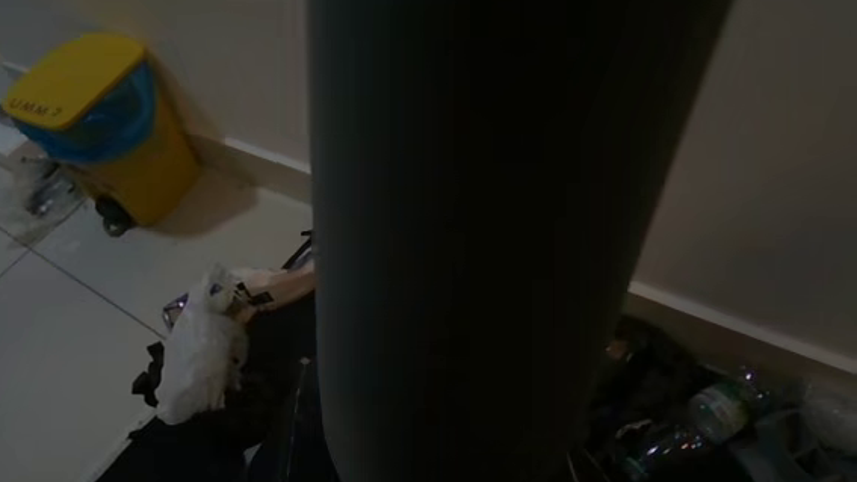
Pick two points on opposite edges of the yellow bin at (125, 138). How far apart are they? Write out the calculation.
True span ≈ 26.3 cm
Opposite edges: (51, 53), (179, 200)
Apparent span = √((179 − 51)² + (200 − 53)²) = 195 px
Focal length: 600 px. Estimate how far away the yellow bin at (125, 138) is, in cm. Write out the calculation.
Depth = focal length × true span ÷ apparent span = 600 × 26.3 ÷ 195 = 80.9 cm
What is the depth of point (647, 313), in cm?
56.9
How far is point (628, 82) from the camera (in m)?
0.039
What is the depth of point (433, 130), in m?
0.042
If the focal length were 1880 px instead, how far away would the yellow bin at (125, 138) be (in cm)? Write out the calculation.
Depth = focal length × true span ÷ apparent span = 1880 × 26.3 ÷ 195 = 253.6 cm
